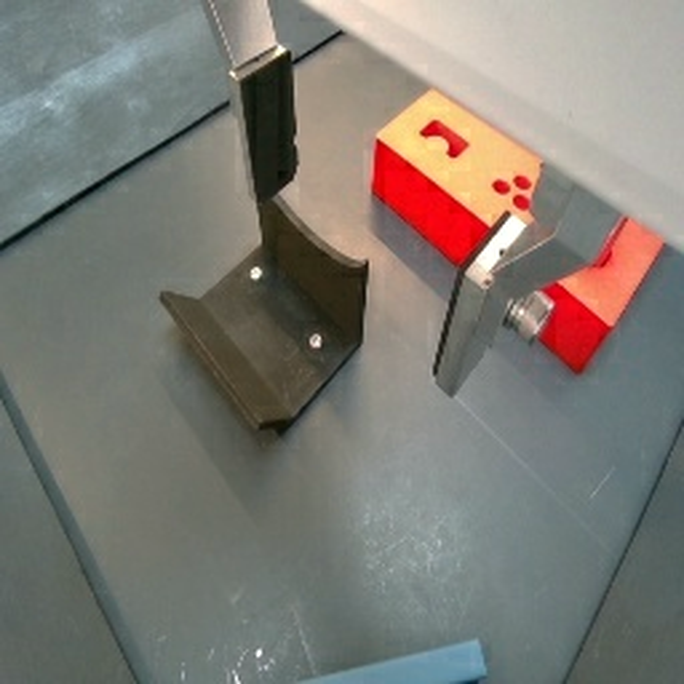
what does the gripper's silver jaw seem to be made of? looks like metal
How far off is the dark fixture at (268,335) from whoever took this picture (cm)? 34 cm.
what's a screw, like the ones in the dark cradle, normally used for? It's used to fasten parts together.
Measure how much further back the red block at (613,289) is relative to the point at (565,220). Report lengths in cm. 22 cm.
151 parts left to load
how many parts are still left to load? 151 parts
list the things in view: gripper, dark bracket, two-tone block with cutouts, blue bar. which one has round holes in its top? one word block
